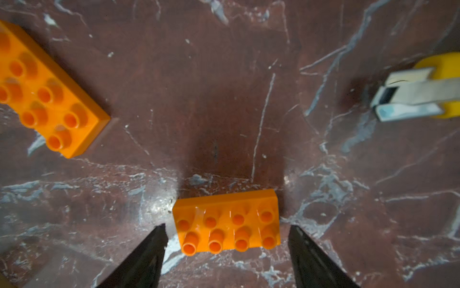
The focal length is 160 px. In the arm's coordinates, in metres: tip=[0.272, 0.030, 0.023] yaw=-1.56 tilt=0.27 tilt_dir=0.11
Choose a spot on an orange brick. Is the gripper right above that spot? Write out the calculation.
Orange brick: pixel (229, 221)
Where the gripper would land: (227, 233)
Gap right in the image ≈ 0.001 m
Gap up in the image ≈ 0.008 m
Image right, in the arm's axes = (cos(yaw), sin(yaw)) = (cos(-1.56), sin(-1.56)) = (0.011, -1.000)
Image up, in the arm's axes = (-sin(yaw), cos(yaw)) = (1.000, 0.011)
Move = gap right × image right + gap up × image up = 0.001 × (0.011, -1.000) + 0.008 × (1.000, 0.011) = (0.008, -0.001) m
Goal = tip + move = (0.272, 0.030) + (0.008, -0.001) = (0.280, 0.029) m
Distance to move = √(0.008² + (-0.001)²) = 0.008 m
Lined up (within 0.02 m)? 0.008 < 0.02, so yes
